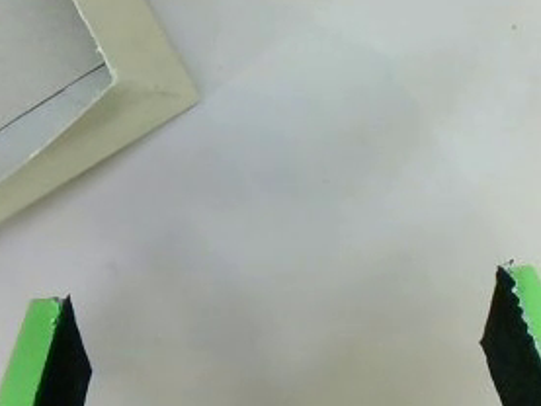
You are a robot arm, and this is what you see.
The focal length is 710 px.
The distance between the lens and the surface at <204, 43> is 24.1 centimeters.
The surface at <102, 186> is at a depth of 24.8 centimeters.
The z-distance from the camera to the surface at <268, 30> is 23.8 centimeters.
